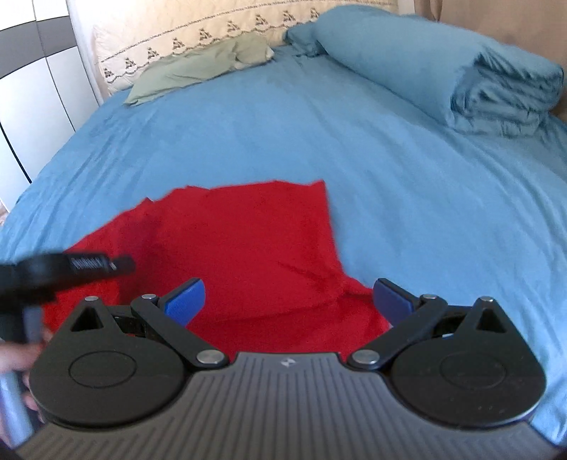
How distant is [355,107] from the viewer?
1.704ft

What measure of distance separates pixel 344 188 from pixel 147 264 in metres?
0.27

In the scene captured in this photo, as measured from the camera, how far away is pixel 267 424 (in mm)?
37

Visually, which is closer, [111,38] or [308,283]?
[308,283]

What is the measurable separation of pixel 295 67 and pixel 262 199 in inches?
28.51

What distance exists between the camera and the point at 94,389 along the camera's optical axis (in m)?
0.04

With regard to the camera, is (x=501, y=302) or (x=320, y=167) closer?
(x=501, y=302)

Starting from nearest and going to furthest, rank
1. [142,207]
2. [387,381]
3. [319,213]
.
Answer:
[387,381]
[319,213]
[142,207]

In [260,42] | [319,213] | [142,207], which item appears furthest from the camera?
[260,42]

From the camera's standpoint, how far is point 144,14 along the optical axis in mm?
1025

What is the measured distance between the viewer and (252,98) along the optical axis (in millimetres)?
656

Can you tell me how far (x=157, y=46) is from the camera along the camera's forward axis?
1.16m

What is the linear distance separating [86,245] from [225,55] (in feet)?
3.20

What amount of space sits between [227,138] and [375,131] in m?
0.28

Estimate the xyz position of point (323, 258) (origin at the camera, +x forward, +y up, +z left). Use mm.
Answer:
(267, -44, -35)

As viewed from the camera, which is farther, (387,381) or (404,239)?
(404,239)

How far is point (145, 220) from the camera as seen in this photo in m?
0.35

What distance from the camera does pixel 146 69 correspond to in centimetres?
104.1

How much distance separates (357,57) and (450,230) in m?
0.60

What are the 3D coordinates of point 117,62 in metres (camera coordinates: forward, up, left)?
(1.151, 0.930, 1.038)

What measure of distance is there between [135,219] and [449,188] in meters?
0.46

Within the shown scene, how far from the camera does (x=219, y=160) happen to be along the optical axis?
17.48 inches

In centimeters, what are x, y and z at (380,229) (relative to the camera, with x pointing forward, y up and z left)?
(28.4, -1.6, -10.2)
